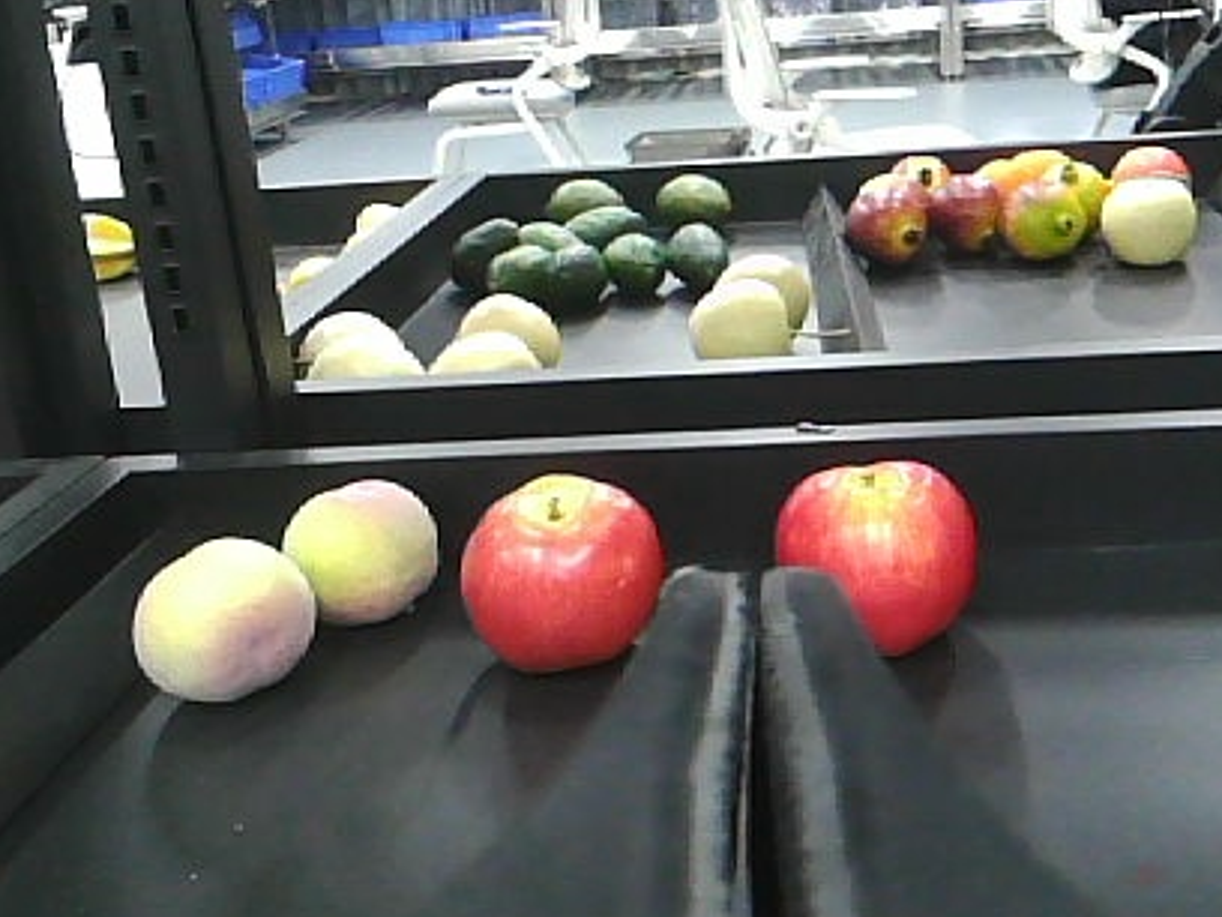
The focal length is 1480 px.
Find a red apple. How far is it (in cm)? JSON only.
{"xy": [891, 528], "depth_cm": 69.4}
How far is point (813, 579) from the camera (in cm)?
11.2
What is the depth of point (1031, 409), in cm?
91.2
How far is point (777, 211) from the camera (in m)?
1.616
